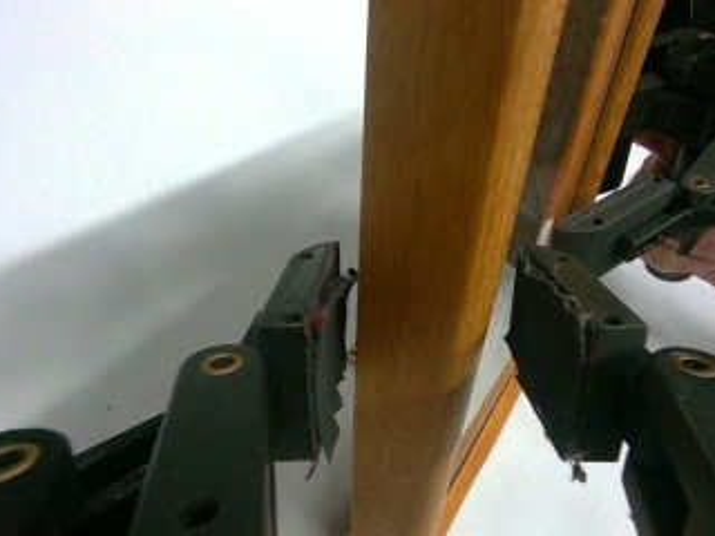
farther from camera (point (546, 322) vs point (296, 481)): point (296, 481)
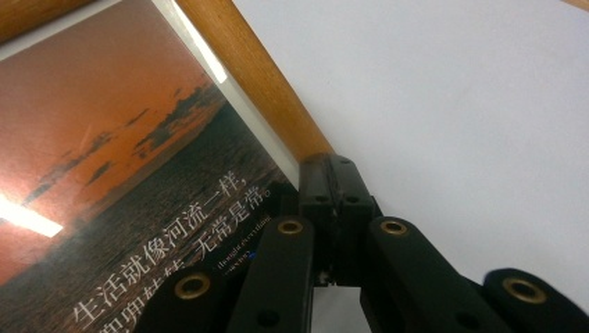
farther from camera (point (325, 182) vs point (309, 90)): point (309, 90)
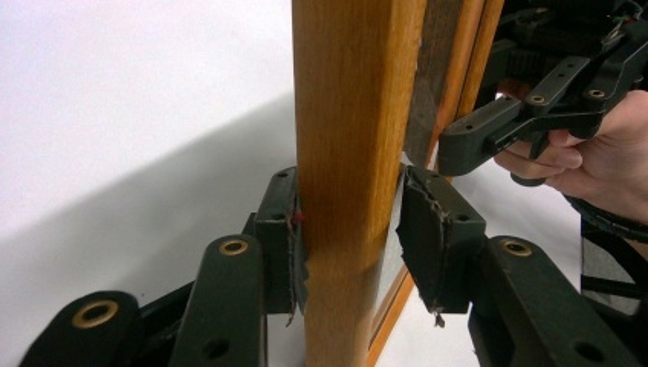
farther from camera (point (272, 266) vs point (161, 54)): point (161, 54)
